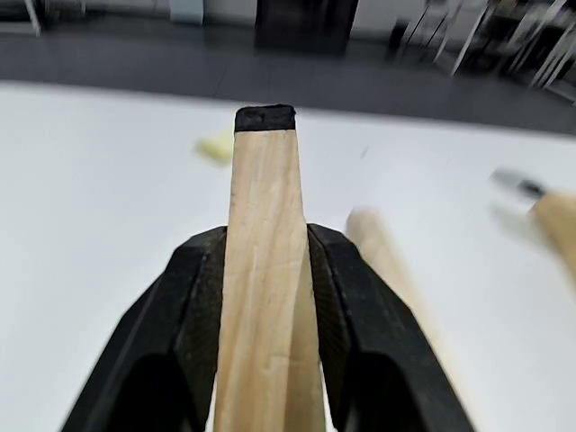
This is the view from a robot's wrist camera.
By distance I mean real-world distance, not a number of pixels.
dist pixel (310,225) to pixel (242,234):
1 in
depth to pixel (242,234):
4 in
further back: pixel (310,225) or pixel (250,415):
pixel (310,225)
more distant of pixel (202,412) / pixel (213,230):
pixel (213,230)
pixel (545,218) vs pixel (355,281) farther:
pixel (545,218)
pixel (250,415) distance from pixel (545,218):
16 in
